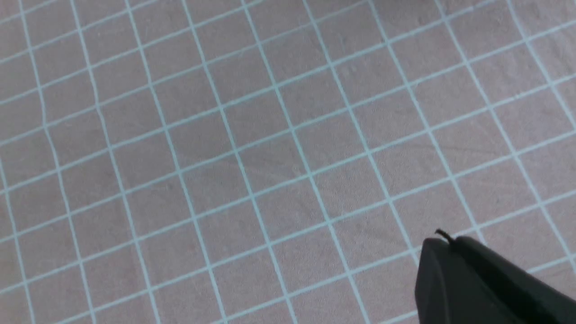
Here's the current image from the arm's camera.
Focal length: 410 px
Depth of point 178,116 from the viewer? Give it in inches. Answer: 13.1 in.
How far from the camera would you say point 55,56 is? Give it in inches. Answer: 14.2 in.
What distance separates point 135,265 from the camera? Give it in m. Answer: 0.312 m.
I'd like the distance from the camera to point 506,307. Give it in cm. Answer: 8.6 cm.
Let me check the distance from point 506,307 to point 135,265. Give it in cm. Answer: 28.4 cm.
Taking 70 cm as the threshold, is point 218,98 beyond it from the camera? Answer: No.
